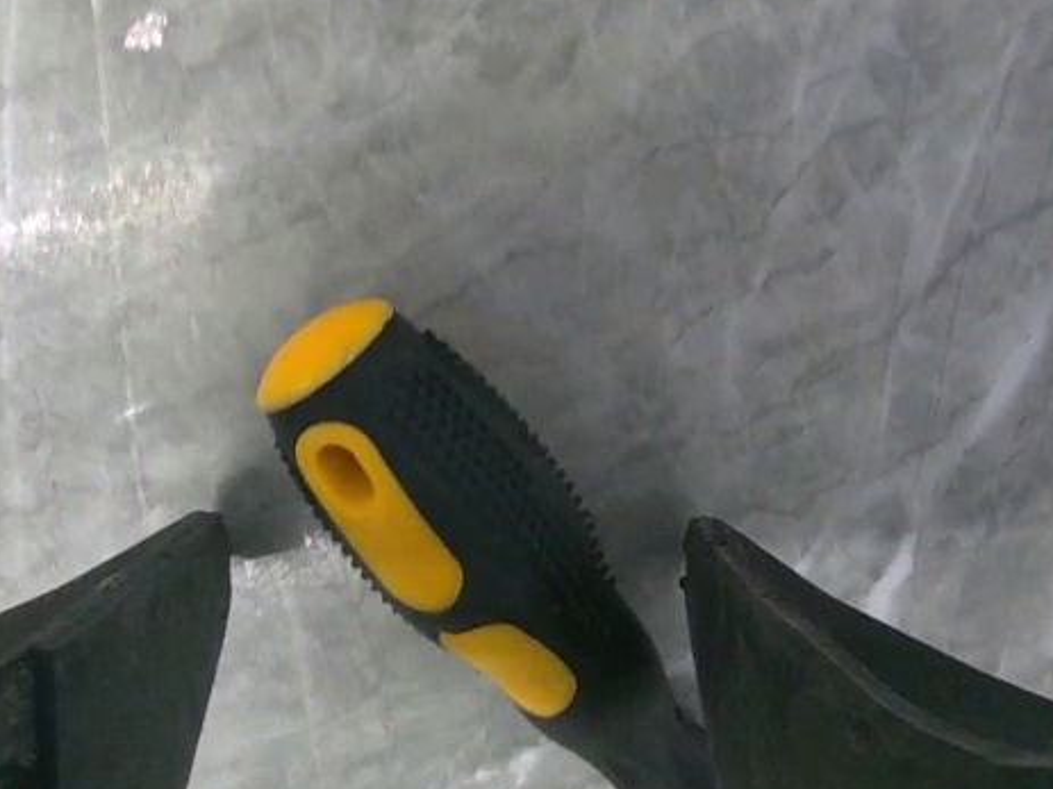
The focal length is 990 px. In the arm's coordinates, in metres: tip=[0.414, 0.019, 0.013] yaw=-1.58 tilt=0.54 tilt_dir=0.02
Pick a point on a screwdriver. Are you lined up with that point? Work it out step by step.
Screwdriver: at (419, 462)
Where the gripper would land: (452, 535)
Offset right in the picture ≈ -0.002 m
Offset up in the picture ≈ 0.022 m
Picture right, in the arm's axes = (cos(yaw), sin(yaw)) = (cos(-1.58), sin(-1.58)) = (-0.009, -1.000)
Picture up, in the arm's axes = (-sin(yaw), cos(yaw)) = (1.000, -0.009)
Move = offset right × picture right + offset up × picture up = -0.002 × (-0.009, -1.000) + 0.022 × (1.000, -0.009) = (0.022, 0.002) m
Goal = tip + move = (0.414, 0.019) + (0.022, 0.002) = (0.436, 0.021) m
Distance to move = √(0.022² + 0.002²) = 0.022 m
Lined up (within 0.02 m)? 0.022 ≥ 0.02, so no
